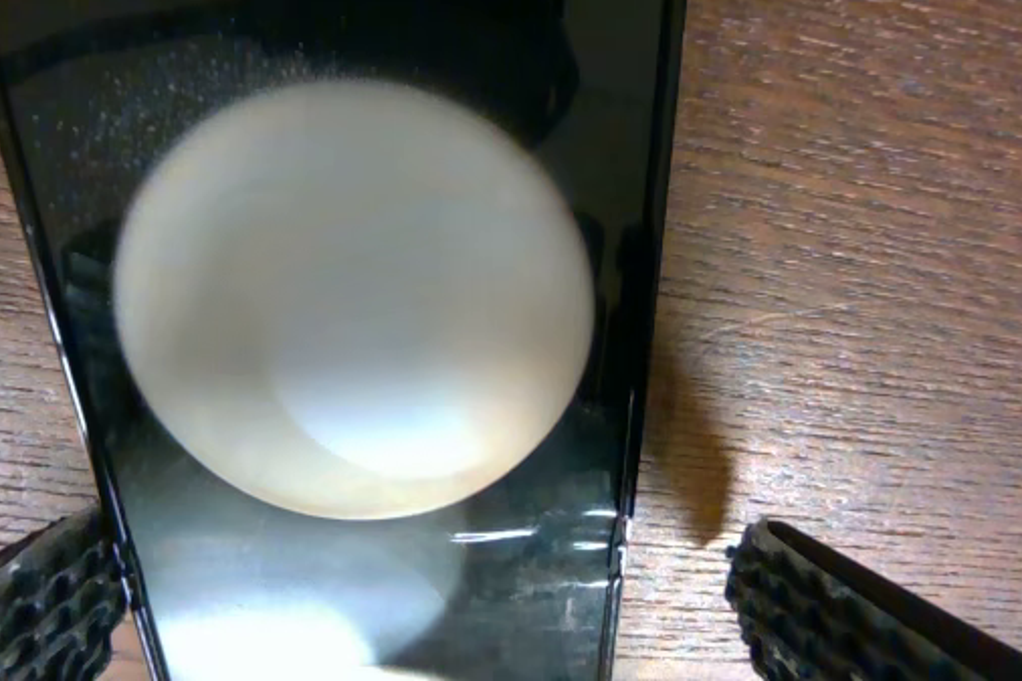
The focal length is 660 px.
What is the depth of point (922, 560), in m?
0.11
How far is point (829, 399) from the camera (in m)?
0.09
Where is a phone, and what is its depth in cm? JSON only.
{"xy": [465, 591], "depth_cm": 10.0}
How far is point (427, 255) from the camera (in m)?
0.07
